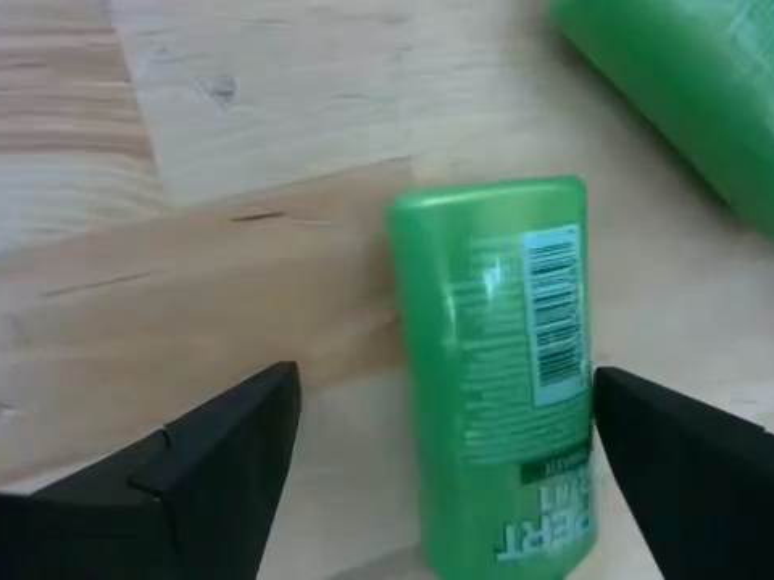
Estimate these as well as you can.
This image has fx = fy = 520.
planar TCP move to the green bottle at (x=486, y=239): 0.5 cm right, 3.4 cm up
